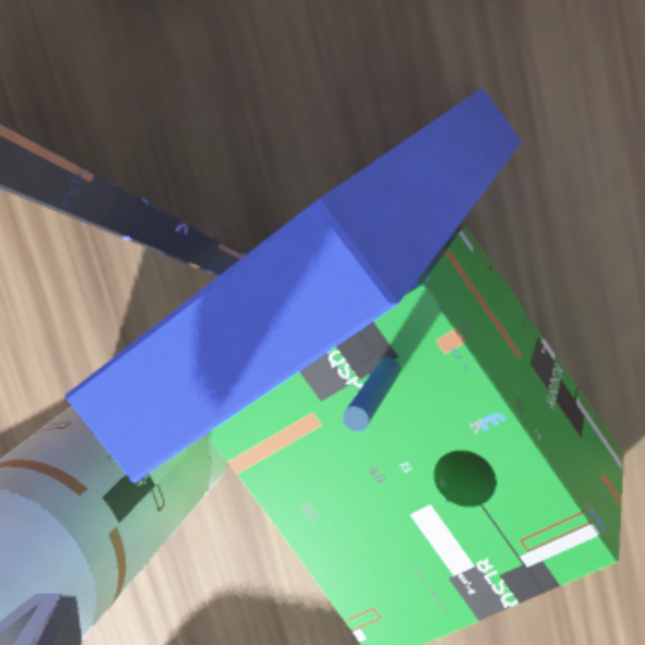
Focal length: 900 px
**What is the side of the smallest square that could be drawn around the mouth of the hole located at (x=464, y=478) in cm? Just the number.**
1.5

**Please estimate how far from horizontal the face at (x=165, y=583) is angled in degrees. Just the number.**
0

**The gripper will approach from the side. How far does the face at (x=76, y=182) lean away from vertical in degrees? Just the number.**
0

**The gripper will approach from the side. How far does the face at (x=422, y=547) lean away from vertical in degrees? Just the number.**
90

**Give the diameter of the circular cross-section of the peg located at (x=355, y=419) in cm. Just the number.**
0.6

